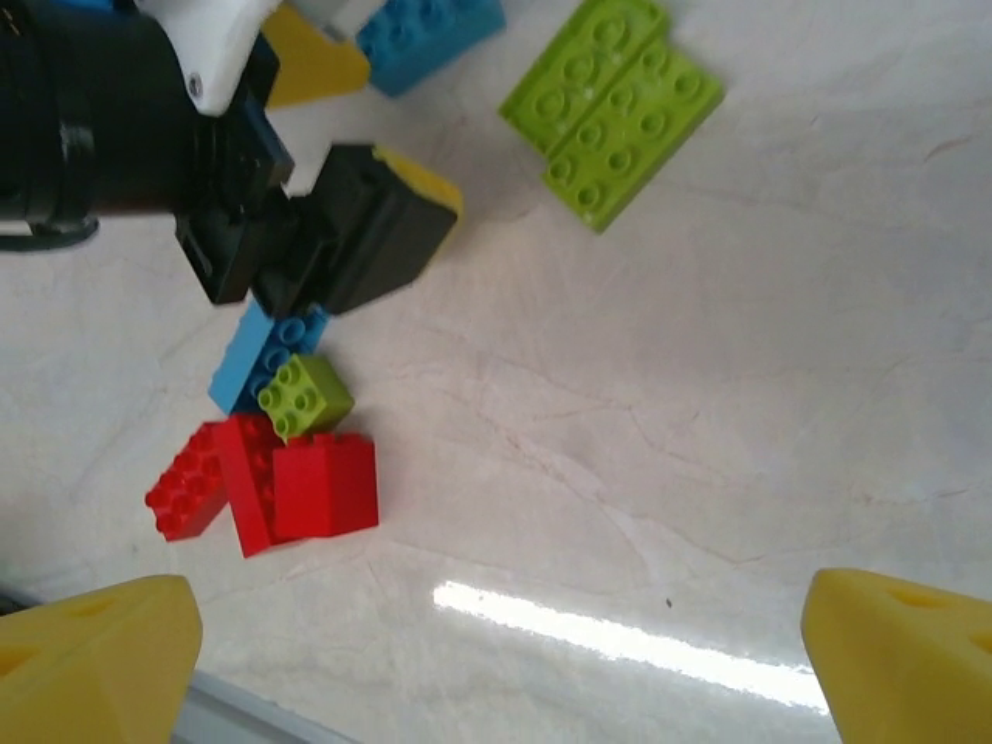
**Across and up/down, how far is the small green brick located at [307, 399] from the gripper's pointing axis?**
82 millimeters to the left and 56 millimeters down

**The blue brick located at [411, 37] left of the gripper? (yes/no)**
yes

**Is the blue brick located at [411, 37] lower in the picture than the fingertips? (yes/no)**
no

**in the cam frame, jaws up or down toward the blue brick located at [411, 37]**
up

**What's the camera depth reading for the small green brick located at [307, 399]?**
269 millimeters

